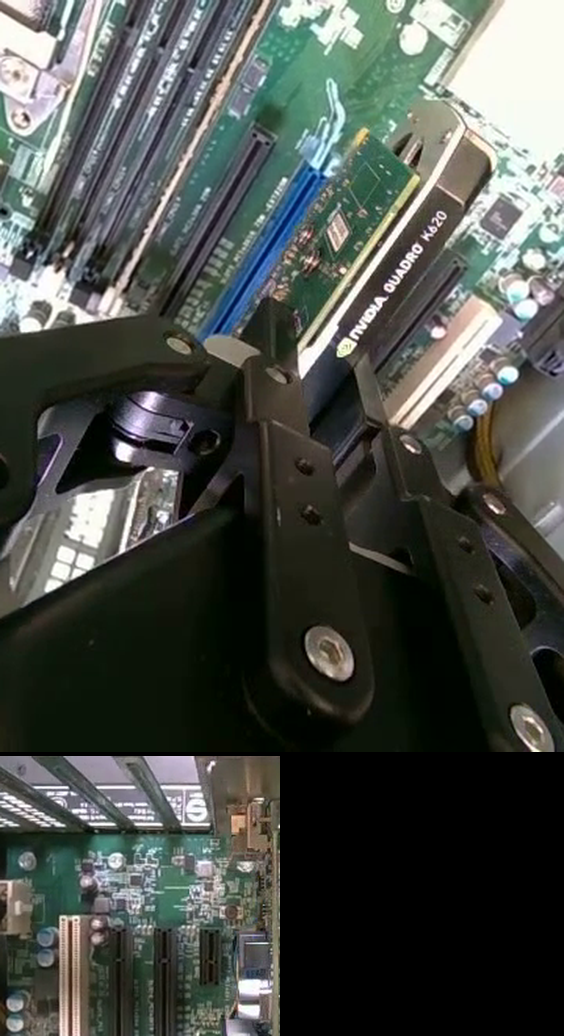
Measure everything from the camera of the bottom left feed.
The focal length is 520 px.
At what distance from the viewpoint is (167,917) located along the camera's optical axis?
235 mm

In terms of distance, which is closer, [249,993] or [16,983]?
[249,993]

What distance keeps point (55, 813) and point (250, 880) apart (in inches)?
3.42

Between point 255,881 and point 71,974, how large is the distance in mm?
91

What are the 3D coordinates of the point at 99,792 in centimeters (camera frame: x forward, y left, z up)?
(17.4, 1.3, 3.3)

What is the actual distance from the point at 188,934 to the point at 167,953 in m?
0.01

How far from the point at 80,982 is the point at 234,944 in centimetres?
6.9

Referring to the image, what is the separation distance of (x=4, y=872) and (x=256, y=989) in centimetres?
14.3

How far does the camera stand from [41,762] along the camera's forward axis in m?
0.14

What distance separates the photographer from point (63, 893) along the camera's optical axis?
24.3cm

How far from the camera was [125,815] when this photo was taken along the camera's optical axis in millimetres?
210

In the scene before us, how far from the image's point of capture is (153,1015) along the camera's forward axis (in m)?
0.23

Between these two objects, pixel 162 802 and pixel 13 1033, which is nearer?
pixel 162 802

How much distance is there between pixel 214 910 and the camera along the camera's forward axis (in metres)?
0.23

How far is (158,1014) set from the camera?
0.754ft

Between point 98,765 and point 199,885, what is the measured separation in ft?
0.32

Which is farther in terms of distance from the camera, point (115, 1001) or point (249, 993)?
point (115, 1001)

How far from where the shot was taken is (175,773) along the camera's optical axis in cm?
15.0

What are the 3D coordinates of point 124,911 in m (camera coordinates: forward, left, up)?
(0.238, 0.007, -0.007)

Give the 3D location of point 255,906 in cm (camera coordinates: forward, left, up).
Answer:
(22.6, -5.1, -0.5)

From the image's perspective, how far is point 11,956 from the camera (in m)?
0.25
